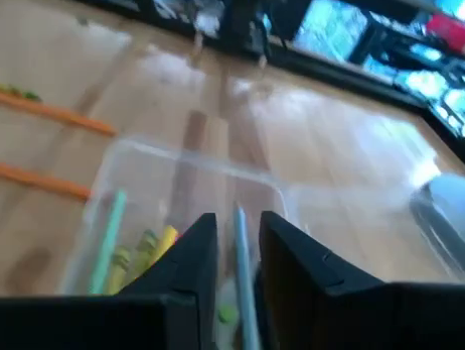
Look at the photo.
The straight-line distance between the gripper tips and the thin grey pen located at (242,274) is 98 mm.
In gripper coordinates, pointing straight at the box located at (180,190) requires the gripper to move down.
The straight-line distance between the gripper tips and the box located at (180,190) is 147 mm.
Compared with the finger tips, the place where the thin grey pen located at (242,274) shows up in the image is lower.
